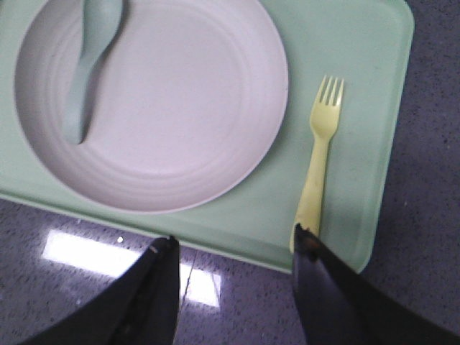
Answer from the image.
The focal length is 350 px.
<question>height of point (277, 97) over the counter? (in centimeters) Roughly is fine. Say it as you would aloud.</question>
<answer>Two centimetres</answer>
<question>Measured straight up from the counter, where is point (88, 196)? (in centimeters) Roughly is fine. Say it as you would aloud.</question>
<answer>Three centimetres</answer>
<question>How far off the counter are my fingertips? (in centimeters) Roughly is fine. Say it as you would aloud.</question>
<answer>Nineteen centimetres</answer>
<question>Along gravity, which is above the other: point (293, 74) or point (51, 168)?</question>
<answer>Point (51, 168)</answer>
